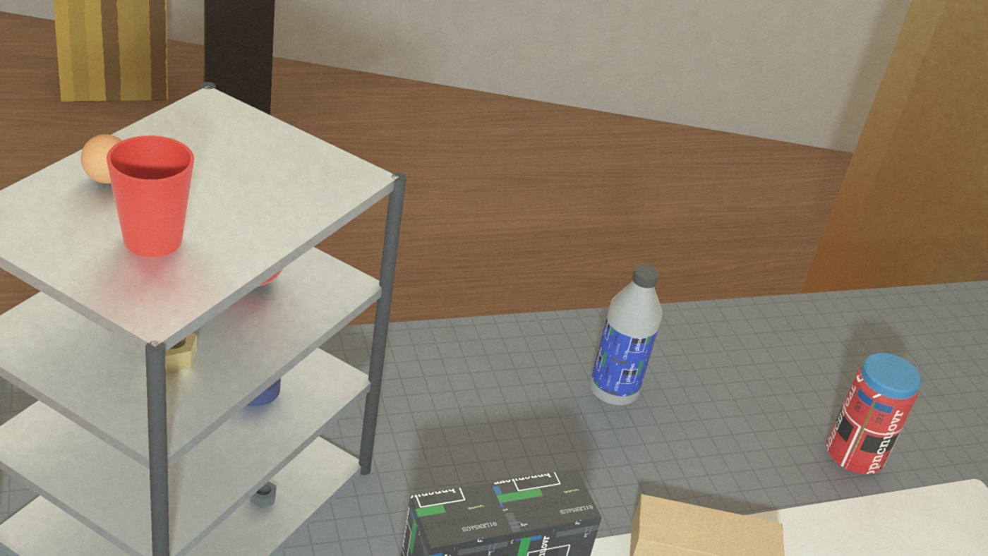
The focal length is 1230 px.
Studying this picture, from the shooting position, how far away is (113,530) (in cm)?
111.2

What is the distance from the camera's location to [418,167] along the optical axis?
3.413 metres

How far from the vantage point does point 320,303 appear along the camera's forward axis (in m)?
1.202

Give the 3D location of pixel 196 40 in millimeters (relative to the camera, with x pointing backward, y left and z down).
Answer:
(-3773, 913, -729)

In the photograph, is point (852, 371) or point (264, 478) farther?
point (852, 371)

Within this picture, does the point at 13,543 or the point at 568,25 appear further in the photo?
the point at 568,25

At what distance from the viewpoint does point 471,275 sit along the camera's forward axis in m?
3.060

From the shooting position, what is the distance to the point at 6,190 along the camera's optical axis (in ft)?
3.466

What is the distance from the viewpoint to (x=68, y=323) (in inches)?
44.36

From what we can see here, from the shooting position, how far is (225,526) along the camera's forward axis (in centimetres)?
129.8

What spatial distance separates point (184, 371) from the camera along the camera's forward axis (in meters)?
1.100

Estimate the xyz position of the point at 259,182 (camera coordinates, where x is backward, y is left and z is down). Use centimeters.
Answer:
(-112.1, 21.4, -8.7)

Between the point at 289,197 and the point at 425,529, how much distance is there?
0.320 m

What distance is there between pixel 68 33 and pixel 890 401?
2.574 m

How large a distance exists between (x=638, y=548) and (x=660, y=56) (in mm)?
2579

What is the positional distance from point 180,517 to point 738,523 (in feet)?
1.976

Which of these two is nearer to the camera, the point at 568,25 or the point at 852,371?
the point at 852,371
